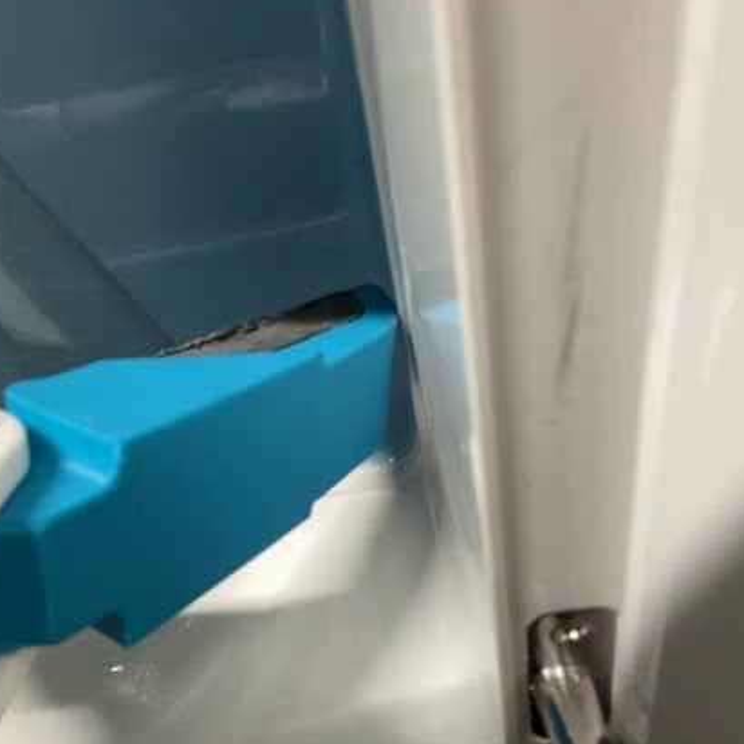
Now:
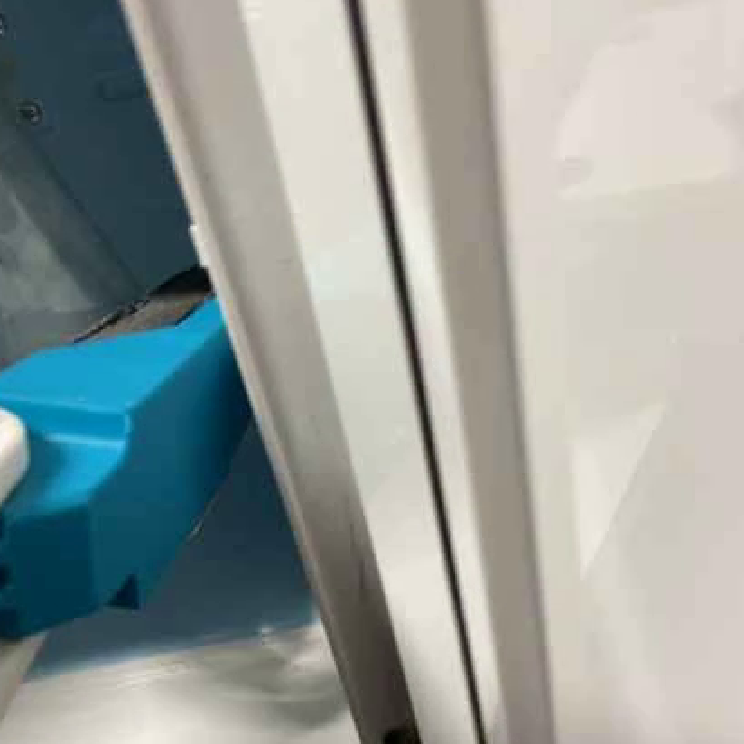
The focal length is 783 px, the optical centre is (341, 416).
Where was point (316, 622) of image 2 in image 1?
[368, 461]
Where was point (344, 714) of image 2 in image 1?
[418, 581]
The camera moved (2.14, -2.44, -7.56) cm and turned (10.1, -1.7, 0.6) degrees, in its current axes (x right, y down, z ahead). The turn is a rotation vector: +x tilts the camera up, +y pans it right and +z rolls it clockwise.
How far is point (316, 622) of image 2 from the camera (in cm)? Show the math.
In image 1: (368, 461)
Lens distortion: small
With the camera's turn undone = (368, 461) rotated by (-10.1, 1.7, -0.6) degrees = (394, 602)
Shift in x = 394 − 316 = 78 px
Pixels from centre = 394 − 341 = 53 px
Depth = (focal length × move right − pixels from centre × move ahead) ÷ shift = (783 × 2.14 − 53 × (-7.56)) ÷ 78 = (1675.62 − (-400.68)) ÷ 78 = 2076.3 ÷ 78 = 26.6 cm
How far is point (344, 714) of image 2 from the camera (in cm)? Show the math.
In image 1: (418, 581)
Lens distortion: small
With the camera's turn undone = (418, 581) rotated by (-10.1, 1.7, -0.6) degrees = (449, 732)
Shift in x = 449 − 344 = 105 px
Pixels from centre = 449 − 341 = 108 px
Depth = (focal length × move right − pixels from centre × move ahead) ÷ shift = (783 × 2.14 − 108 × (-7.56)) ÷ 105 = (1675.62 − (-816.48)) ÷ 105 = 2492.1 ÷ 105 = 23.7 cm
